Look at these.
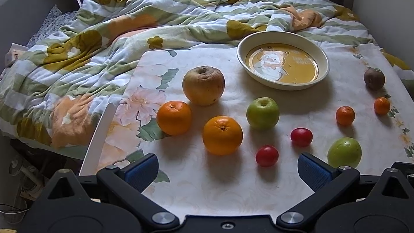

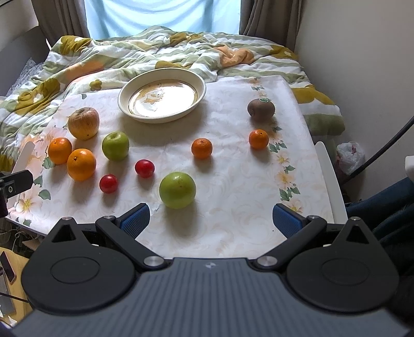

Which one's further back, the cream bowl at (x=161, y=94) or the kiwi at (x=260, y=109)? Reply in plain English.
Of the cream bowl at (x=161, y=94) and the kiwi at (x=260, y=109), the one sitting further away is the cream bowl.
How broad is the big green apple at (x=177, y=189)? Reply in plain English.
The big green apple at (x=177, y=189) is approximately 0.052 m in width.
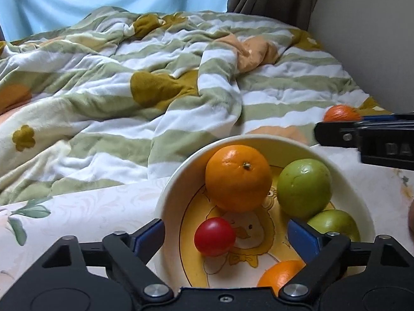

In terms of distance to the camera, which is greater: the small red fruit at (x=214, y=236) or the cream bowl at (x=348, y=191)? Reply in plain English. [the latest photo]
Between the small red fruit at (x=214, y=236) and the cream bowl at (x=348, y=191), the object deeper in the scene is the cream bowl.
